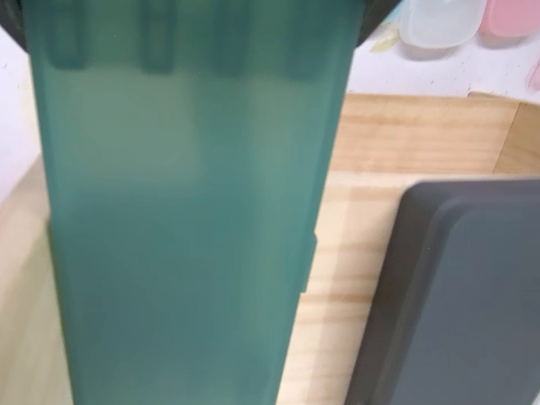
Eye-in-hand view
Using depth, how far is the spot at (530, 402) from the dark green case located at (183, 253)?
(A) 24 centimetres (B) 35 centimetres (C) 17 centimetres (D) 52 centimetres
(C) 17 centimetres

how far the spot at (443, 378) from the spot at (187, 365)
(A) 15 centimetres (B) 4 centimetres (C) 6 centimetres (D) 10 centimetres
(D) 10 centimetres

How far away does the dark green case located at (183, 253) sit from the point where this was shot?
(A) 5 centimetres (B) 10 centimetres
(B) 10 centimetres

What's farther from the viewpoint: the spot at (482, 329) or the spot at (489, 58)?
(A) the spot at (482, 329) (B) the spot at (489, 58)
(B) the spot at (489, 58)

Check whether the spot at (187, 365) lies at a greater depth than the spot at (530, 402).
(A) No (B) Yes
(A) No

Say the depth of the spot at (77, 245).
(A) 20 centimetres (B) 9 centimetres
(B) 9 centimetres

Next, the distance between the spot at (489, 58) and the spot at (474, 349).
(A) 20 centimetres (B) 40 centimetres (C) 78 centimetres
(B) 40 centimetres

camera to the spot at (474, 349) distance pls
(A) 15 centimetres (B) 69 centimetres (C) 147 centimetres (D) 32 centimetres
(A) 15 centimetres

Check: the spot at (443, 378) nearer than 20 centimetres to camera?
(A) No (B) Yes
(B) Yes

